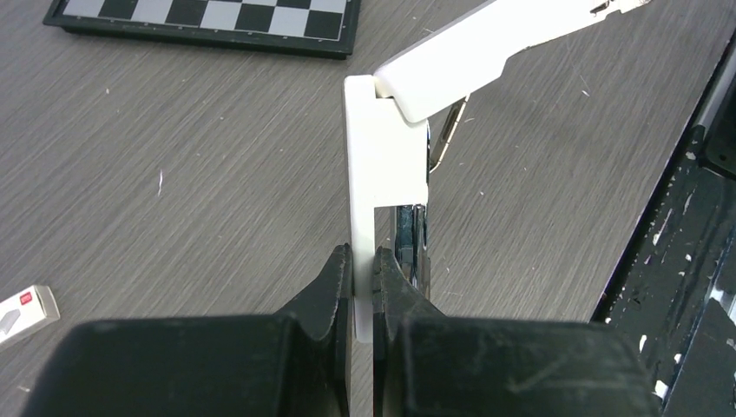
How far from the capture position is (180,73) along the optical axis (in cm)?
38.0

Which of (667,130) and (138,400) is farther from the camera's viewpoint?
(667,130)

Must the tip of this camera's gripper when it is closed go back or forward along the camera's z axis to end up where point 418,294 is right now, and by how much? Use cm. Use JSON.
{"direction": "back", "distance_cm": 5.6}

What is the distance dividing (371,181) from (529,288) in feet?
0.787

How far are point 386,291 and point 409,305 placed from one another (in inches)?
0.40

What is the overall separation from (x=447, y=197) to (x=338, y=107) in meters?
0.138

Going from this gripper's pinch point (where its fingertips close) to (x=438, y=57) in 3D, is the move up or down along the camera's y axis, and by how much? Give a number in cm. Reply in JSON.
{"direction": "up", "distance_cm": 6.4}

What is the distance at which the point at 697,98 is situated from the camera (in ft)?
1.231

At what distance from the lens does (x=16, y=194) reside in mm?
335

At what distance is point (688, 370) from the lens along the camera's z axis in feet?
0.942

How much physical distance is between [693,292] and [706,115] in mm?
184

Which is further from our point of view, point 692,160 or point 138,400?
point 692,160

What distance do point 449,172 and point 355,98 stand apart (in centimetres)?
24.0

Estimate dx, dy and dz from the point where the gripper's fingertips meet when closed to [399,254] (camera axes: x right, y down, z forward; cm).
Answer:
(1.4, -0.2, -0.9)

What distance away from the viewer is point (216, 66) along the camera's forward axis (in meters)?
0.383

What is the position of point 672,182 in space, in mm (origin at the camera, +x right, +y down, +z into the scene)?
(282, -26, 343)

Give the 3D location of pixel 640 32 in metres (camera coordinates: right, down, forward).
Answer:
(0.296, -0.193, 0.402)

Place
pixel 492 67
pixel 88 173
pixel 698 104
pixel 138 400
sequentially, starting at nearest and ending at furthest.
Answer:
pixel 138 400, pixel 492 67, pixel 88 173, pixel 698 104

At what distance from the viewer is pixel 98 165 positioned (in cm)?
34.5

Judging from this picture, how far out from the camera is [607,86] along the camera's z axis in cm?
37.9

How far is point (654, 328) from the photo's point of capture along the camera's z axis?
0.300m

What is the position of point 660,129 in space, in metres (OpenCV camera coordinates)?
(0.286, -0.079, 0.362)

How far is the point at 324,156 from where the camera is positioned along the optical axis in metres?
0.350

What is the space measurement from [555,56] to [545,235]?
0.198 metres

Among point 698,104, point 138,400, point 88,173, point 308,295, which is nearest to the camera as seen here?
point 138,400

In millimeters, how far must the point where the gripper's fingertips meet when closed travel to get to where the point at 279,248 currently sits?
187

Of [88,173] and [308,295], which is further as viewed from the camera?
[88,173]
